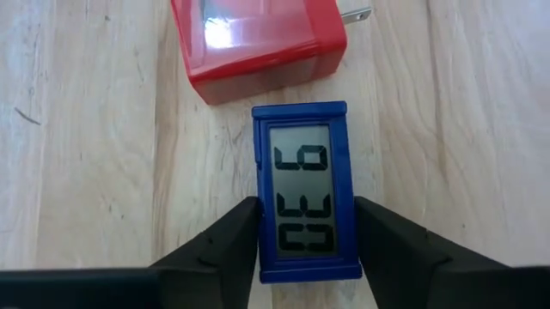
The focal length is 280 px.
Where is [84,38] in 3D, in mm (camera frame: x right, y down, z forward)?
(-88, -55, 125)

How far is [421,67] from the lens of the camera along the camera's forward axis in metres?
0.123

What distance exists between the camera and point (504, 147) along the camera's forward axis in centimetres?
11.9

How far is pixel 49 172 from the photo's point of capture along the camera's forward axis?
119mm

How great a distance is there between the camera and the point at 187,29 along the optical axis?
0.321 feet

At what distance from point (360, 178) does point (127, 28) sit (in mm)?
124

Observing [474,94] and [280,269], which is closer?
[280,269]

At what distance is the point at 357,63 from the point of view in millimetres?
124

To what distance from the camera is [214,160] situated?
0.119 m

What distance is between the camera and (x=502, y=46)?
0.407ft

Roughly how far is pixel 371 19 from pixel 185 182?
111 mm

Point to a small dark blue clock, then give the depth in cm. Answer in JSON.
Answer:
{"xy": [302, 189], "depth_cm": 9.7}

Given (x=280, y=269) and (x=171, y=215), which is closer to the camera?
(x=280, y=269)

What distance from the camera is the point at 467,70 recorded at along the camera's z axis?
123 mm

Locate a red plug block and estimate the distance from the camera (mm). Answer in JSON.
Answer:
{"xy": [257, 39], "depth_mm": 98}

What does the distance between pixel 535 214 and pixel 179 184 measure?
151 millimetres

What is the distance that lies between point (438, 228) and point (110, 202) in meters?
0.139

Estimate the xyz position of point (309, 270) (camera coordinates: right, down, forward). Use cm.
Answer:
(1.1, 3.8, 9.2)
